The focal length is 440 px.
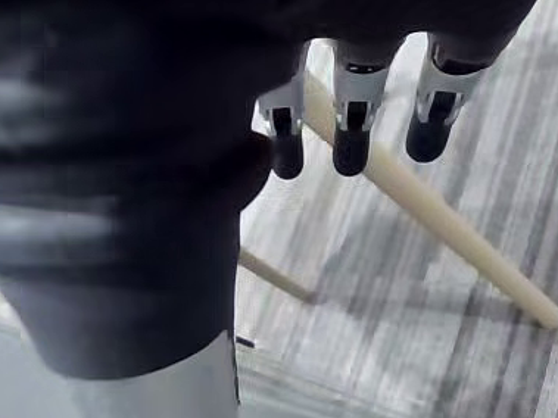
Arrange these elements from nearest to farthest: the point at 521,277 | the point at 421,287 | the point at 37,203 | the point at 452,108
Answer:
the point at 37,203 → the point at 452,108 → the point at 521,277 → the point at 421,287

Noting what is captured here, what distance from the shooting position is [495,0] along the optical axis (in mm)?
75

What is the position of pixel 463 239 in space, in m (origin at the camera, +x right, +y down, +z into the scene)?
(0.193, 0.032, 0.459)

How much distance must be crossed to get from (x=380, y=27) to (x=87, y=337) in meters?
0.066

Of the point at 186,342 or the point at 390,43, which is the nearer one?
the point at 186,342

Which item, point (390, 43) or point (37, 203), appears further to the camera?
point (390, 43)

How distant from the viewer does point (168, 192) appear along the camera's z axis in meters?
0.054

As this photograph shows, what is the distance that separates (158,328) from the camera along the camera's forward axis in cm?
6.1

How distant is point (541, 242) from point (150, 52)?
2.141 feet

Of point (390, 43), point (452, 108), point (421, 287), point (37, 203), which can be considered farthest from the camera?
point (421, 287)

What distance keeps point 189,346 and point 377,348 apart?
25.93 inches

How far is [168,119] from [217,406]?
0.049 meters

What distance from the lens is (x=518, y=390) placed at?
52.0 centimetres

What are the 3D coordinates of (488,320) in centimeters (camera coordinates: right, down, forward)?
(28.5, 15.1, 58.7)

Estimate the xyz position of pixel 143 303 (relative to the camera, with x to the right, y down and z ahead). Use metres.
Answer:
(-0.018, 0.013, 0.059)

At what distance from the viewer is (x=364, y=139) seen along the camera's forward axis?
0.184m

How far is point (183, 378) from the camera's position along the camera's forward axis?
2.62 inches

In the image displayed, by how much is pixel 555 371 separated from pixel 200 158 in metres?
0.597

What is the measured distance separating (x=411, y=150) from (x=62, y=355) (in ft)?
0.495

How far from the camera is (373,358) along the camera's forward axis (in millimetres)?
667

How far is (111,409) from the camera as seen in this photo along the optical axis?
0.065 meters

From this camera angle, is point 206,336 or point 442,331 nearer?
point 206,336

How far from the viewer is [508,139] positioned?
67.4 cm
